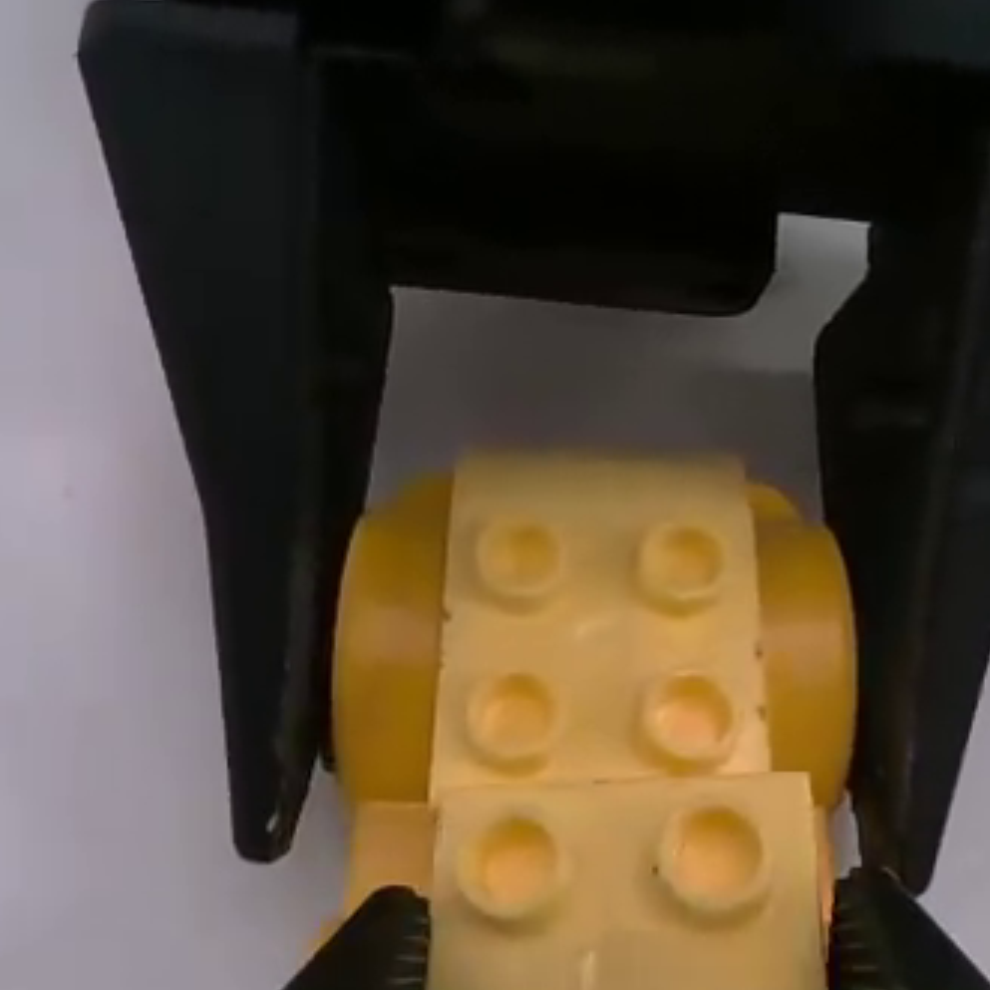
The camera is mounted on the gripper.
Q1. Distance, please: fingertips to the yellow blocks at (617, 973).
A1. Around 0.4 cm, I'd say.

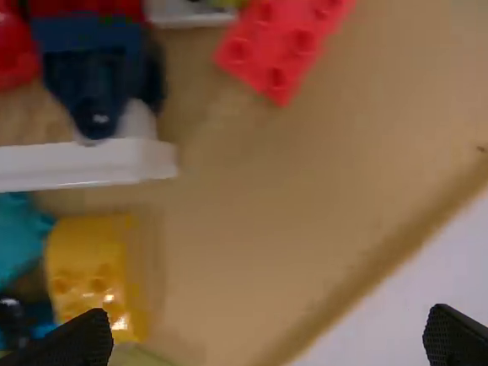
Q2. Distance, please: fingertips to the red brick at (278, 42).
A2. Around 9.8 cm, I'd say.

